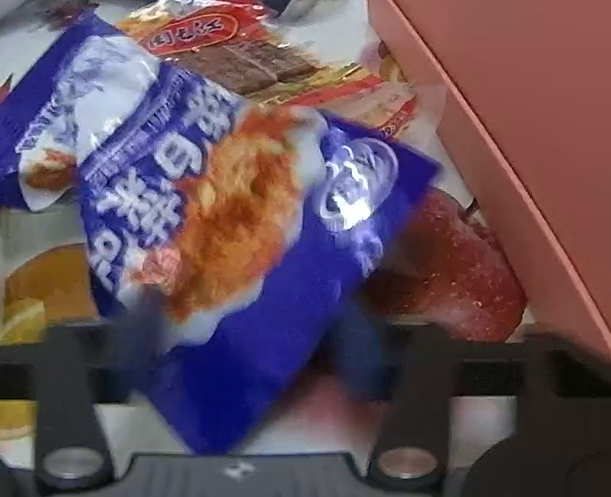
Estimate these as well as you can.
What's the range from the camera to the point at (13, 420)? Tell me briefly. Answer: 5.8 in, roughly.
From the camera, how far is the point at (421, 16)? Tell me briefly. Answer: Approximately 8.7 in.
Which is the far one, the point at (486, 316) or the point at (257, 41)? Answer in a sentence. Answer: The more distant is the point at (257, 41).
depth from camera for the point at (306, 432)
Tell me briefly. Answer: 5.9 in.
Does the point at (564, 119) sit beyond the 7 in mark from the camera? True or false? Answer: false
